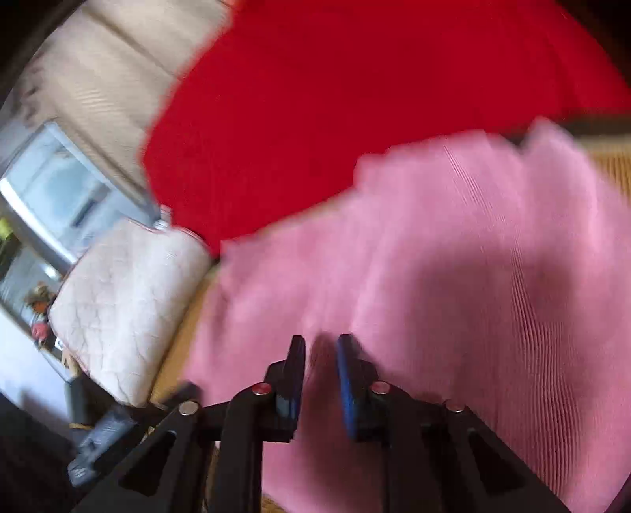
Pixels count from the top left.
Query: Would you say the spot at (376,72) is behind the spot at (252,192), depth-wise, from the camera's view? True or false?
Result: False
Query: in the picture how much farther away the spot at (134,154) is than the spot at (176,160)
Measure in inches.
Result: The difference in camera distance, the spot at (134,154) minus the spot at (176,160), is 10.5 in.
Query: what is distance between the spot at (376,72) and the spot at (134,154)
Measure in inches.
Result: The segment joining the spot at (376,72) and the spot at (134,154) has a length of 45.5 in.
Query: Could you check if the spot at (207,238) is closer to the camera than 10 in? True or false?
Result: False
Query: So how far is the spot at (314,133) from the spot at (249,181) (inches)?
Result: The spot at (314,133) and the spot at (249,181) are 6.6 in apart.
